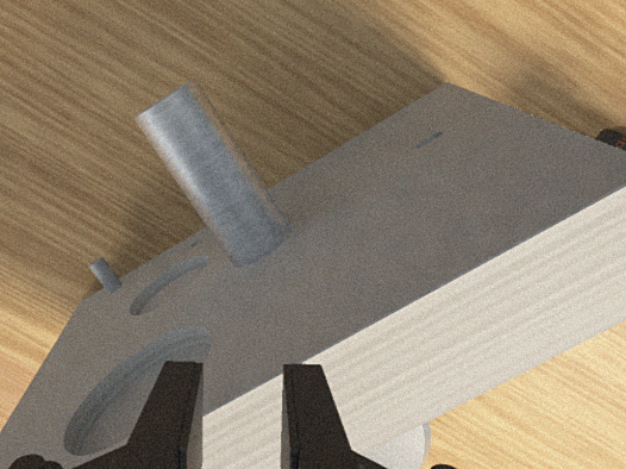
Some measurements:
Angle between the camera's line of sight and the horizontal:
70 degrees
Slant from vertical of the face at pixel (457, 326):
90 degrees
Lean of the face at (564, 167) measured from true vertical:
0 degrees
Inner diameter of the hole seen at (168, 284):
4.0 cm
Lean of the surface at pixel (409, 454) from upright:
90 degrees
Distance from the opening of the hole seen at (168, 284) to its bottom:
0.6 cm
